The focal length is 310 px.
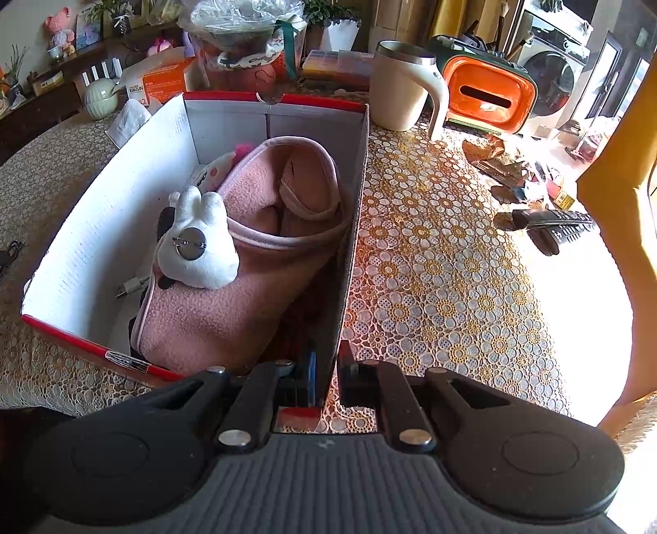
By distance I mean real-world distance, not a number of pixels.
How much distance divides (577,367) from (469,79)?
434mm

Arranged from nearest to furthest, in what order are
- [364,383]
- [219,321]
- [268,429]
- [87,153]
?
[268,429] → [364,383] → [219,321] → [87,153]

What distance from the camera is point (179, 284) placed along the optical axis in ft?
0.551

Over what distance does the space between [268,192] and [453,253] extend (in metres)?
0.203

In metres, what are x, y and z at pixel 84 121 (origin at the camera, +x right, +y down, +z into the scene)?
(-0.521, -0.329, 0.444)

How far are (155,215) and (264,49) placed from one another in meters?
0.327

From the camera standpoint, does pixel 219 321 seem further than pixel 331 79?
No

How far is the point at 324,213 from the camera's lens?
7.91 inches

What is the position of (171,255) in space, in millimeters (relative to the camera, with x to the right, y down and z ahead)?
(-86, -10, 155)

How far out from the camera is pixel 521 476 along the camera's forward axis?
3.8 centimetres

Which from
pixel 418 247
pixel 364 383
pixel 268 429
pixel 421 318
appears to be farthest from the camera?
pixel 418 247

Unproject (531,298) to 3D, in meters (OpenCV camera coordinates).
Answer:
(0.227, 0.028, 0.285)

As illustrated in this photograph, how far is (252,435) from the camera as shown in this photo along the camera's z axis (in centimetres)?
5.5

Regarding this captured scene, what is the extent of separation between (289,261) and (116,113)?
1.877 ft

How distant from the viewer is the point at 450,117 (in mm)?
435

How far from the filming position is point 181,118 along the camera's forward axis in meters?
0.280

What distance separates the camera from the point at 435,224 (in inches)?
12.91

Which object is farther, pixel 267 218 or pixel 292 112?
pixel 292 112

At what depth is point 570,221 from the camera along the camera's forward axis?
327 millimetres

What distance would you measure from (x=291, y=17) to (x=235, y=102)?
0.243 metres

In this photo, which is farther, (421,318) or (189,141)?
(189,141)

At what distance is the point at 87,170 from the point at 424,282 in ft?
1.653

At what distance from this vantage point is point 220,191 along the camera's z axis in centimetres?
20.1
